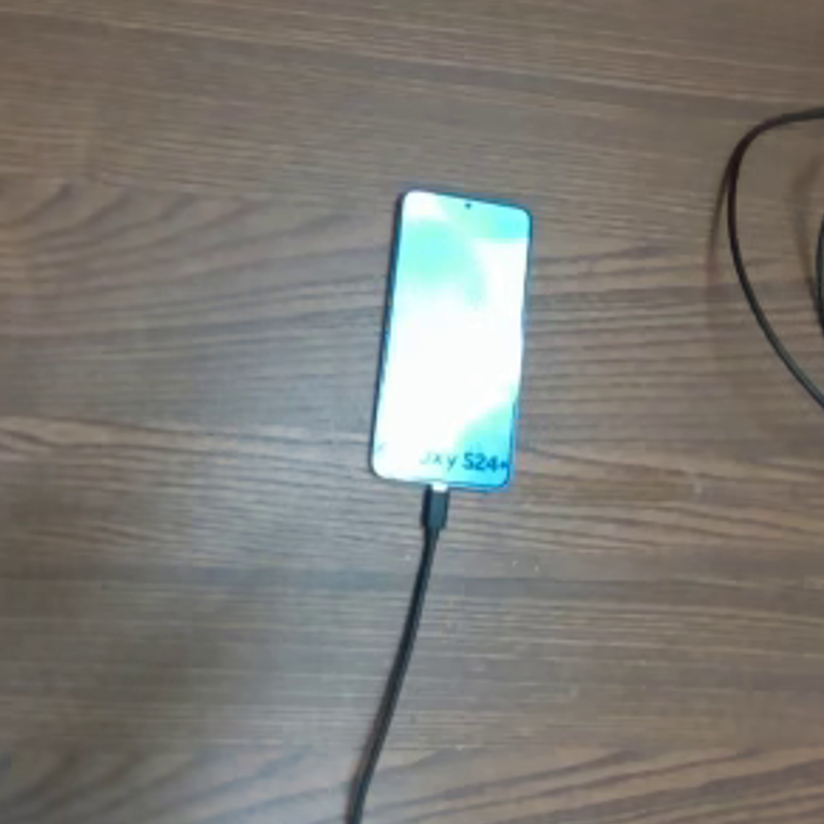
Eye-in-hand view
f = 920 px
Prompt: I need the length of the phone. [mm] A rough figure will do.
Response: about 156 mm

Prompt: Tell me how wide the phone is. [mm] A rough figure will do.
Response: about 74 mm

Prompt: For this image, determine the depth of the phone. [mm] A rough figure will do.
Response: about 491 mm

